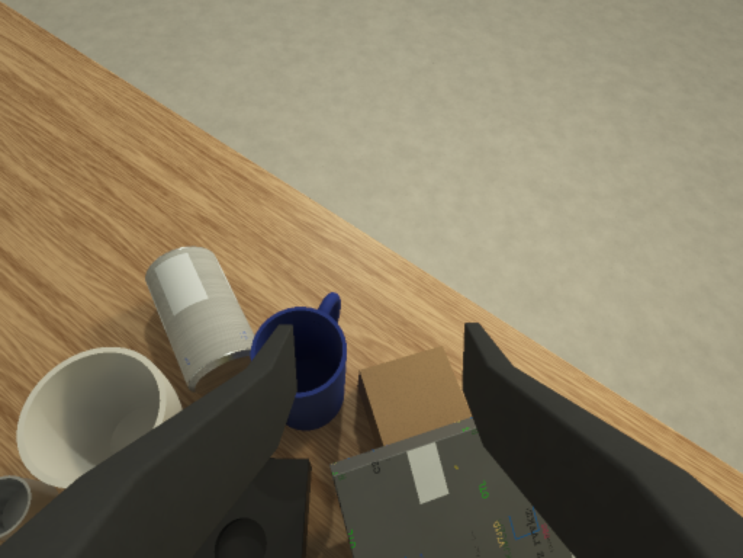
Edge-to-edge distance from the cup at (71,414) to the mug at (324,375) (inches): 2.4
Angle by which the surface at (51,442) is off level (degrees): 85
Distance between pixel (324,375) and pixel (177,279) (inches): 6.1
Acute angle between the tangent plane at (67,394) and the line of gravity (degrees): 4
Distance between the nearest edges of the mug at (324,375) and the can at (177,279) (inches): 0.4
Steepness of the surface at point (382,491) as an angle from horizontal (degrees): 24
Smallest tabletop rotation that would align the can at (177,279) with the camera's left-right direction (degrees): 60
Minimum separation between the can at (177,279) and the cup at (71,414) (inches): 0.4
